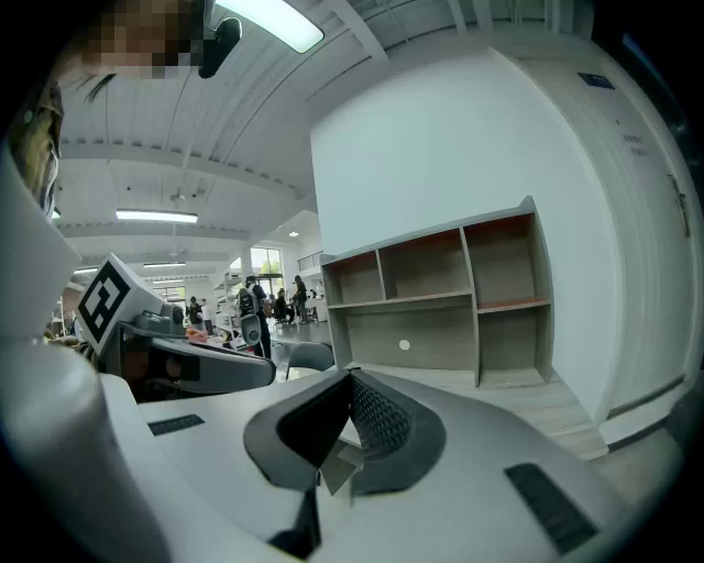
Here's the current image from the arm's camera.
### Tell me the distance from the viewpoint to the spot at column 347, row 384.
9.9 centimeters

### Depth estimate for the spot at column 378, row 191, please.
74.5 centimeters

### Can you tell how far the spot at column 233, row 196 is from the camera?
216.6 centimeters

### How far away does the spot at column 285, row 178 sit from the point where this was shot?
217.0 centimeters

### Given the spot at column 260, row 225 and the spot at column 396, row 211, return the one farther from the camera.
the spot at column 260, row 225

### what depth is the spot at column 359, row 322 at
85.9 centimeters

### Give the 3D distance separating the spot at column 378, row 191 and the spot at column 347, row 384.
84.2 centimeters

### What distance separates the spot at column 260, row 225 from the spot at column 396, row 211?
360.1 centimeters

